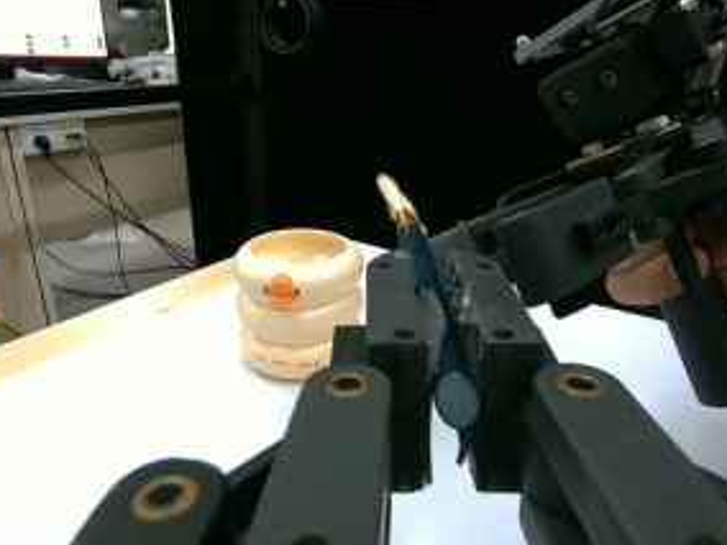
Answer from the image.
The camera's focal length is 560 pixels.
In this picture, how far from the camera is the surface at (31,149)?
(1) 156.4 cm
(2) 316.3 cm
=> (1) 156.4 cm
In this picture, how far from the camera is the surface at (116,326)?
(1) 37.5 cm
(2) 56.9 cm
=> (2) 56.9 cm
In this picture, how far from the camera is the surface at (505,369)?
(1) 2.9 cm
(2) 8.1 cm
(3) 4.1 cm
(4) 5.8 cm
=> (2) 8.1 cm
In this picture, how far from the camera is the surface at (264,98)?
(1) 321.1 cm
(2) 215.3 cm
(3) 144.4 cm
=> (3) 144.4 cm
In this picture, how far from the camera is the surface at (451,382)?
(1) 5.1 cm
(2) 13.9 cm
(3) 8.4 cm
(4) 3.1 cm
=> (3) 8.4 cm
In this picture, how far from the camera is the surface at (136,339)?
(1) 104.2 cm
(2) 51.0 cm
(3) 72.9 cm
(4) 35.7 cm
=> (2) 51.0 cm
